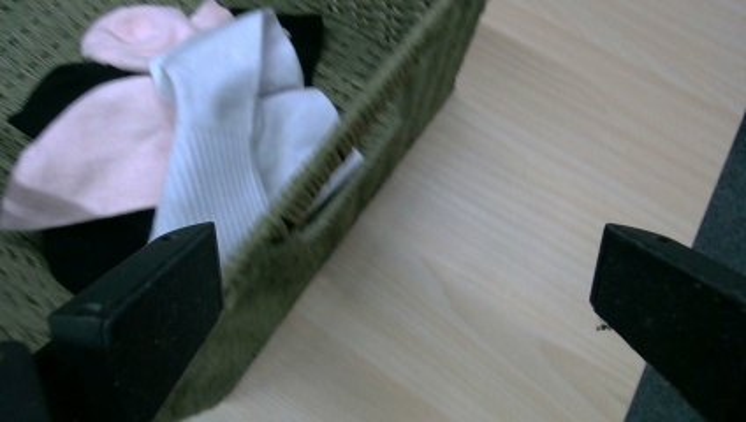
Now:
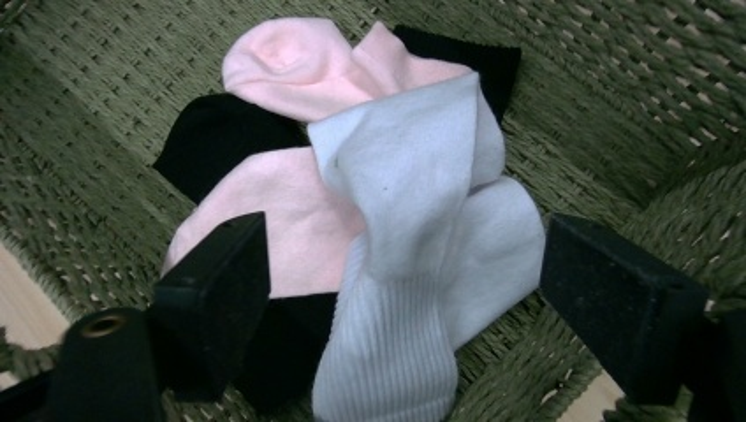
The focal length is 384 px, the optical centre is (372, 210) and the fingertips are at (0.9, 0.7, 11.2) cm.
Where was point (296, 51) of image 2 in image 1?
[148, 30]
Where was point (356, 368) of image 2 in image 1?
[178, 215]
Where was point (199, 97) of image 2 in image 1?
[60, 66]
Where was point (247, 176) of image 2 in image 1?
[93, 101]
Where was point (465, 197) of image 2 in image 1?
[261, 83]
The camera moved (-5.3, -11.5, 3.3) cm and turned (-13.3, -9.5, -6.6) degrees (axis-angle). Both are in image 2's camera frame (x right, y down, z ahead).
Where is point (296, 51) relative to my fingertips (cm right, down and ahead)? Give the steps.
In image 1: (148, 30)
Lens distortion: small
Corrected for the turn = (148, 30) rotated by (13.3, 9.5, 6.6) degrees = (228, -98)
Shift in y = -98 - 51 = -149 px
Pixels from centre = -98 - 210 = -308 px
Depth = (focal length * move down - pixels from centre * move ahead) / shift = (384 * (-11.5) - (-308) * 3.3) / (-149) = (-4416 - (-1016.4)) / (-149) = -3399.6 / (-149) = 22.8 cm
Right of the camera = (x - centre x) * depth / focal length = (296 - 372) * 22.8 / 384 = -4.5 cm
Down from the camera = (y - centre y) * depth / focal length = (51 - 210) * 22.8 / 384 = -9.4 cm
Offset = (right, down, depth) - fingertips = (-4.5, -9.4, 22.8) - (0.9, 0.7, 11.2) = (-5.4, -10.1, 11.6) cm
Is that point where the fingertips would close? no
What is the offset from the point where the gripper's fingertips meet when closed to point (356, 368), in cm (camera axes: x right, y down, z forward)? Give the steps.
In image 1: (178, 215)
Lens distortion: small
Corrected for the turn = (178, 215) rotated by (13.3, 9.5, 6.6) degrees = (254, 109)
Shift in y = 109 - 368 = -259 px
Pixels from centre = 109 - 210 = -101 px
Depth = (focal length * move down - pixels from centre * move ahead) / shift = (384 * (-11.5) - (-101) * 3.3) / (-259) = (-4416 - (-333.3)) / (-259) = -4082.7 / (-259) = 15.8 cm
Right of the camera = (x - centre x) * depth / focal length = (356 - 372) * 15.8 / 384 = -0.7 cm
Down from the camera = (y - centre y) * depth / focal length = (368 - 210) * 15.8 / 384 = 6.5 cm
Offset = (right, down, depth) - fingertips = (-0.7, 6.5, 15.8) - (0.9, 0.7, 11.2) = (-1.6, 5.8, 4.6) cm
Is that point where the fingertips would close? no
